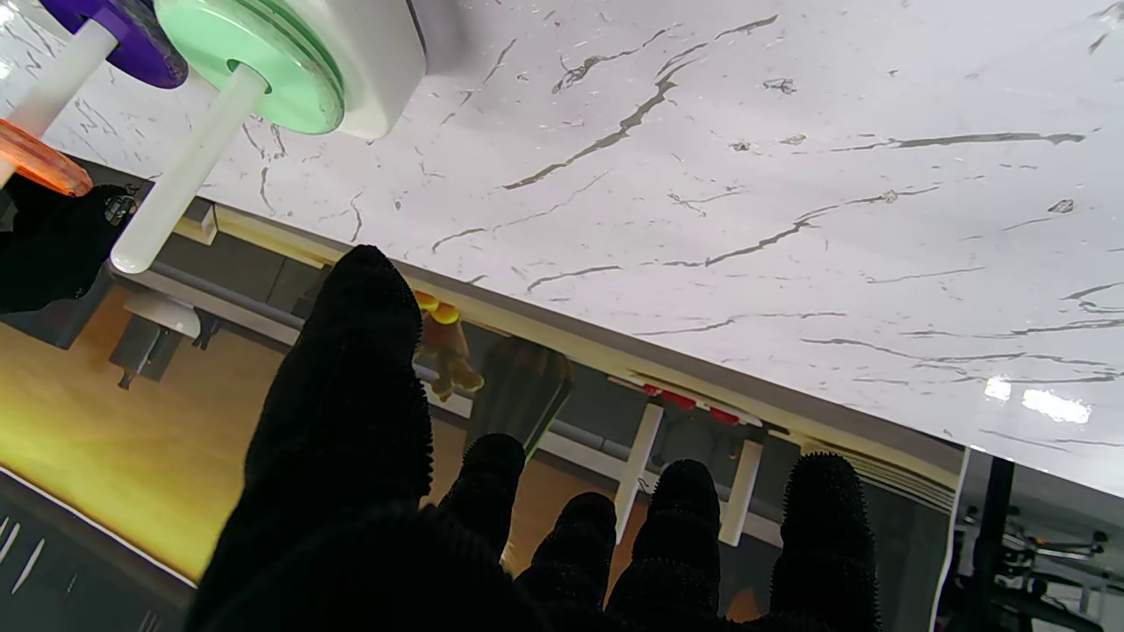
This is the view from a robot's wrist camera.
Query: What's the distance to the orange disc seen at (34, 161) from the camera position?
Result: 0.160 m
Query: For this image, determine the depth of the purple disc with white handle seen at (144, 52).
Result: 0.174 m
